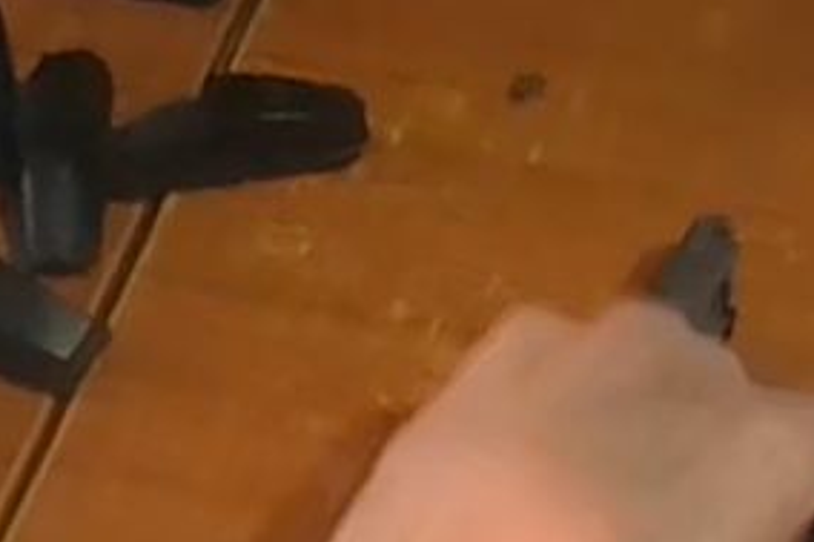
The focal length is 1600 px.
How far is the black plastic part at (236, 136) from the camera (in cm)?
44.2
